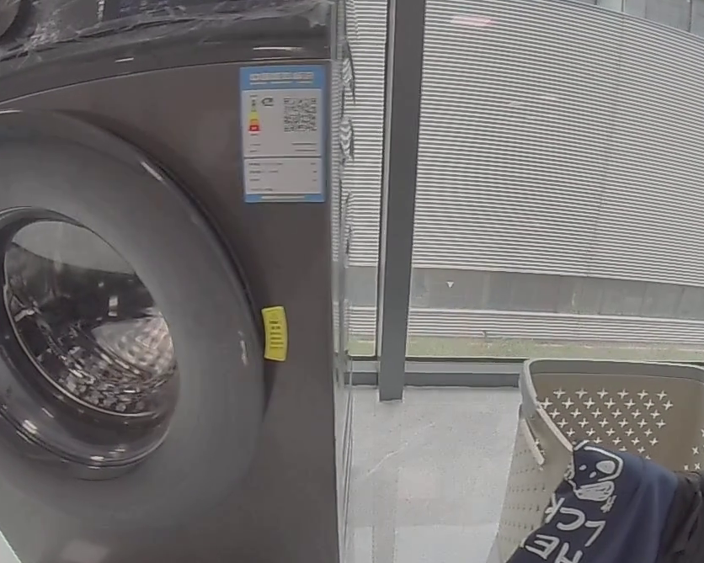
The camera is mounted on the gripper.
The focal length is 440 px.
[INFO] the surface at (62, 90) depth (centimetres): 34
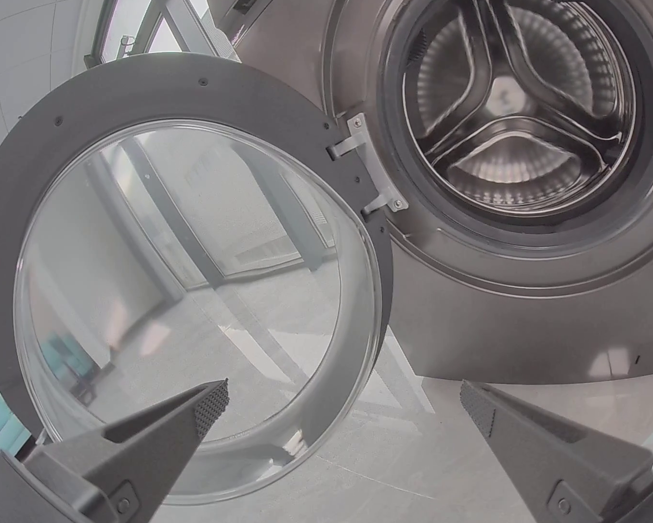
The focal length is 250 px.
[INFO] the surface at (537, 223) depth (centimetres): 26
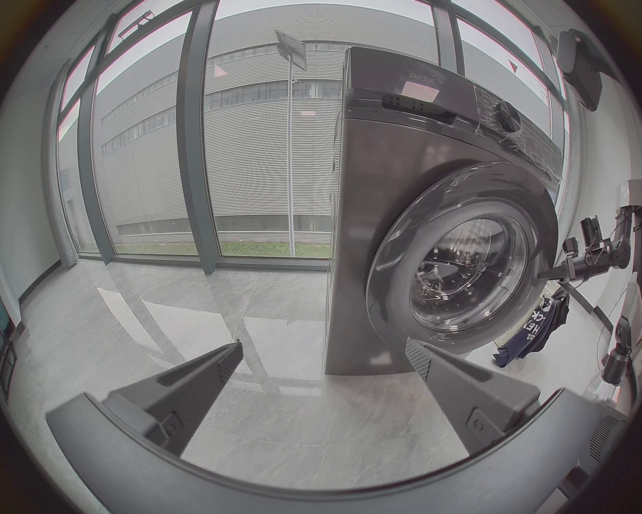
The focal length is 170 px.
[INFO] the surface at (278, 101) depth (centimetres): 73
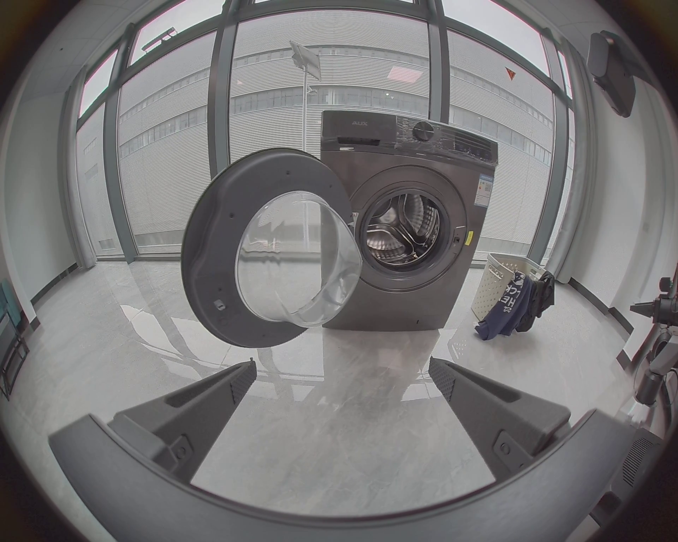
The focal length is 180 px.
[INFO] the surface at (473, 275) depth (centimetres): 133
